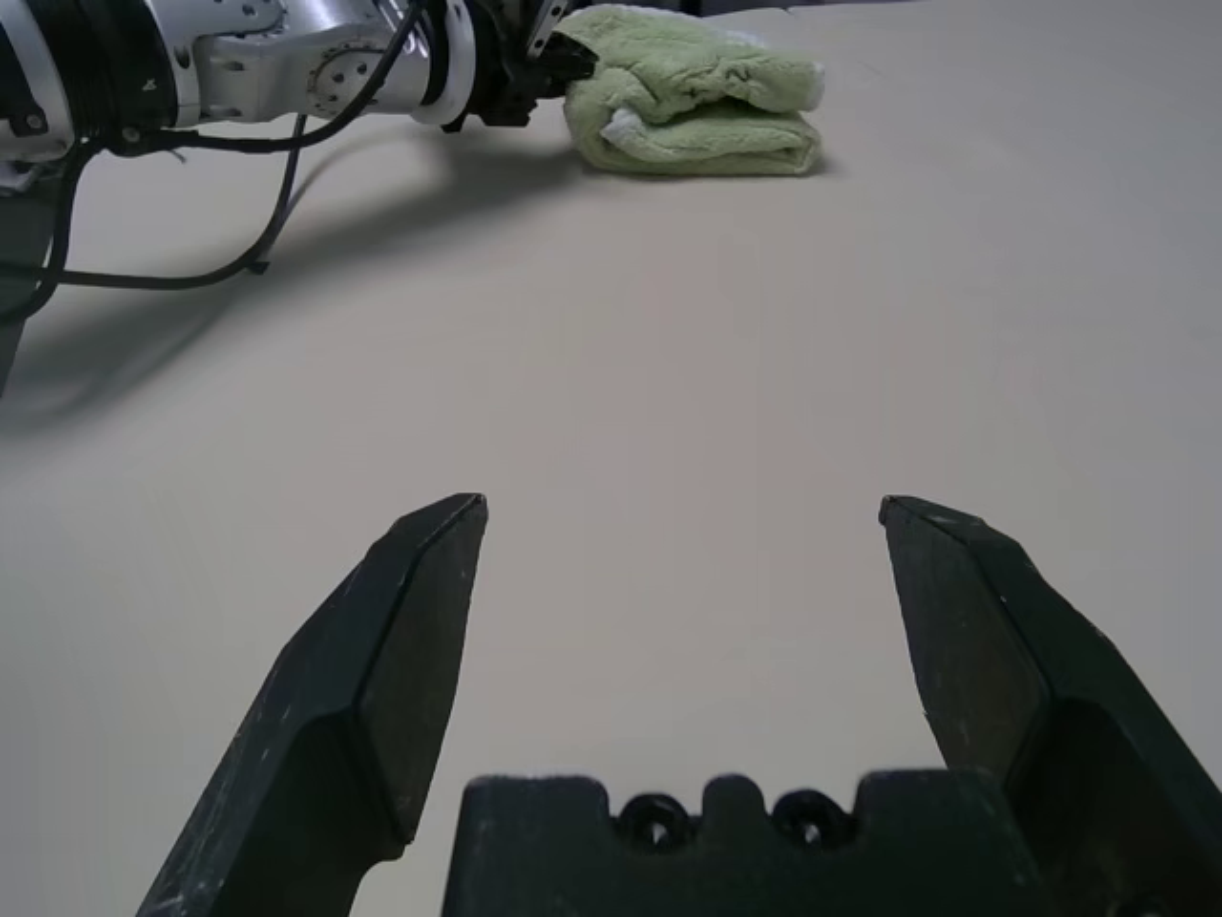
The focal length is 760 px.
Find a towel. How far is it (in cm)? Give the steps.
Location: (684, 96)
Opposite edges: (569, 90), (821, 90)
Size in pixels = 821 - 569 = 252 px
True size ≈ 14.9 cm
Depth = focal length * true size / size in pixels = 760 * 14.9 / 252 = 44.9 cm
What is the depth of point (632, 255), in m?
0.388
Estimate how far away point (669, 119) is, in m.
0.455
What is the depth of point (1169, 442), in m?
0.320
